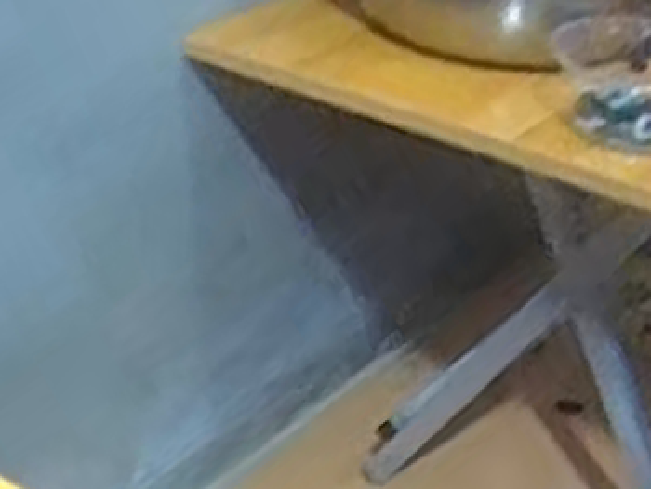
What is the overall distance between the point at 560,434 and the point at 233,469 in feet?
1.361

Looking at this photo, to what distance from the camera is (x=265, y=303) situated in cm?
131.1

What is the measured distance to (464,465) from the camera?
1425 millimetres

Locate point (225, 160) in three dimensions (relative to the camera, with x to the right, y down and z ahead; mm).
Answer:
(-90, -75, 1204)

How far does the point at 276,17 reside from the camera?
1.140 metres

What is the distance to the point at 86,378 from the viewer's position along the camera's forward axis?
3.729 ft

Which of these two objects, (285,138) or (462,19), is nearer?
(462,19)

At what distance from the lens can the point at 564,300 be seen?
121.9 centimetres

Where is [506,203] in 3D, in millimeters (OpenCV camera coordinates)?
(162, -36, 1192)

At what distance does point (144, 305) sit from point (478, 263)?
1.105 feet

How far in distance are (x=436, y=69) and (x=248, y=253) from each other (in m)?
0.286

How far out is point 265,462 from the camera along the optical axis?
1.386 m

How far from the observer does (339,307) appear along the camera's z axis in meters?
1.421

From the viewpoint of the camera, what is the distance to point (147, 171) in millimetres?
1122

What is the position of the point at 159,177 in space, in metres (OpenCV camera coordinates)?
(-0.141, -0.056, 1.134)

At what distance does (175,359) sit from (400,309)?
0.321 meters

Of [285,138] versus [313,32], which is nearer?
[313,32]

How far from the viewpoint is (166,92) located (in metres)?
1.097

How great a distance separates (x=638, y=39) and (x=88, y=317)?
1.632 feet

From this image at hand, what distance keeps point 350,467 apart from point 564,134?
56.2cm
